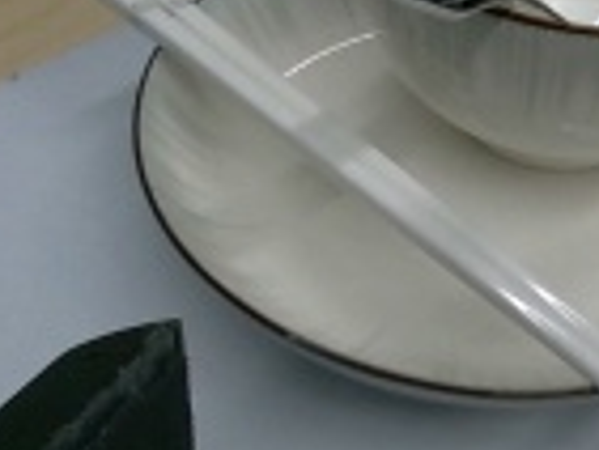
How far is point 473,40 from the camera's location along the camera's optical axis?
20.3 cm

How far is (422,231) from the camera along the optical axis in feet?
0.678

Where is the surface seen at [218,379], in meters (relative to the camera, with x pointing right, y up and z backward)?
(-0.019, -0.038, -0.228)

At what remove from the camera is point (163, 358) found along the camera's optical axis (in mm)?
88

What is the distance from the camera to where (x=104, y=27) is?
1.152ft

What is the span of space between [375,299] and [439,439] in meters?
0.040

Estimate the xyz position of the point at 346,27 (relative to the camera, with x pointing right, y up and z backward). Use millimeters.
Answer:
(16, 61, -298)

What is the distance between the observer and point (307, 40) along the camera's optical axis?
29.4cm

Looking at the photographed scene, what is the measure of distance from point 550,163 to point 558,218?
16 mm

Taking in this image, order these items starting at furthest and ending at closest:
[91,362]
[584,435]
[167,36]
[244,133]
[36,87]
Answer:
[36,87] → [244,133] → [167,36] → [584,435] → [91,362]

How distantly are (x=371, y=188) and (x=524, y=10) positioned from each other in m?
0.052

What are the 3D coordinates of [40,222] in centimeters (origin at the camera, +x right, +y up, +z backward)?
(-6.8, 0.0, -26.6)

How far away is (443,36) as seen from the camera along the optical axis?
0.208 meters

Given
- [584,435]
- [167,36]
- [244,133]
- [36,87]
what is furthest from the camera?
[36,87]

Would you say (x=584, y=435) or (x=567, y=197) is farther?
(x=567, y=197)

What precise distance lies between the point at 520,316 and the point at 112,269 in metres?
0.113

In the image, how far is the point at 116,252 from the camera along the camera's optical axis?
0.846 feet

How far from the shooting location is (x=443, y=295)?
0.763 feet

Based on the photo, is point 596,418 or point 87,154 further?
point 87,154

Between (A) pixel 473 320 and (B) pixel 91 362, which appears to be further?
(A) pixel 473 320

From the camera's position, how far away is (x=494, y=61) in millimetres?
204

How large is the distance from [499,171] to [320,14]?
0.079 m

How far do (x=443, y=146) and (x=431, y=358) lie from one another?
0.077 meters
